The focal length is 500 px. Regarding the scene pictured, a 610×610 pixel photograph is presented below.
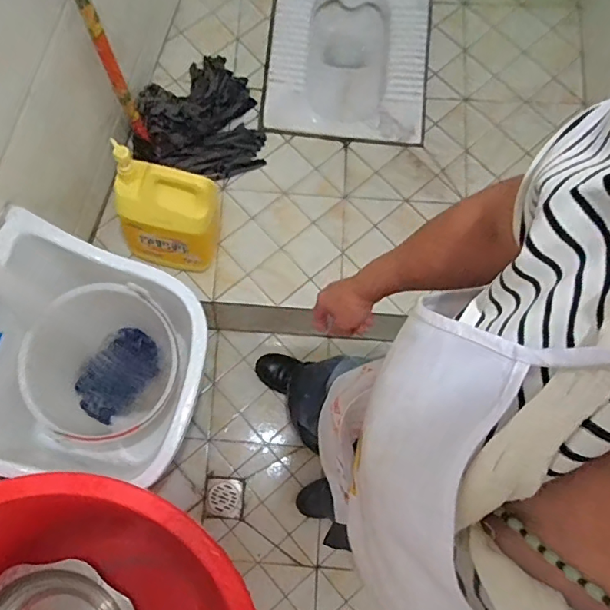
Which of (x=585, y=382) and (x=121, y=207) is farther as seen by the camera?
(x=121, y=207)

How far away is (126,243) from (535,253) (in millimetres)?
1082

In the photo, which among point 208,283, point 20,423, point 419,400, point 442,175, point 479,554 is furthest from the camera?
point 442,175

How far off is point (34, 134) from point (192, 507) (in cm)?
89.7

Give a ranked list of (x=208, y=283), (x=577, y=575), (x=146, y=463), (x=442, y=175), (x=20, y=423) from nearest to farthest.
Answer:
(x=577, y=575) < (x=20, y=423) < (x=146, y=463) < (x=208, y=283) < (x=442, y=175)

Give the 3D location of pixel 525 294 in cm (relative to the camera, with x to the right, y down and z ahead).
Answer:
(11.4, -0.2, 28.4)

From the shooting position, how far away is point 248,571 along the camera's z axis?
3.776 ft

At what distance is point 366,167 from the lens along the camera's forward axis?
134.6 centimetres

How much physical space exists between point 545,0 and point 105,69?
1.089 metres

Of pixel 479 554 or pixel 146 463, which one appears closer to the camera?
pixel 479 554

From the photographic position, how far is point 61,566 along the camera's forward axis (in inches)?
34.47

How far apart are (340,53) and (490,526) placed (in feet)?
5.294

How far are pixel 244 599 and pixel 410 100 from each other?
1.236 meters

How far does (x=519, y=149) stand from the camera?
4.489 ft

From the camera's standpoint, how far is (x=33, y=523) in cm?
104.1

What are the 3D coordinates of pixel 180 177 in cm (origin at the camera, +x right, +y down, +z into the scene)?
(-24.8, -23.5, 100.5)

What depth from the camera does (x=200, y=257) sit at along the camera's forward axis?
1.159m

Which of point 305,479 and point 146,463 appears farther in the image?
point 305,479

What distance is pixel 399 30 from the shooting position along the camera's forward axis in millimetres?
1488

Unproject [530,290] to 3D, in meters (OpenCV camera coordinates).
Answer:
(0.115, -0.004, 0.282)

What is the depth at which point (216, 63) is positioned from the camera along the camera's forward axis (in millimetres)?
1397

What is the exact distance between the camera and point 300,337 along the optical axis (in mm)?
1371

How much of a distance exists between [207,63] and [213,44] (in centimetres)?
8.9
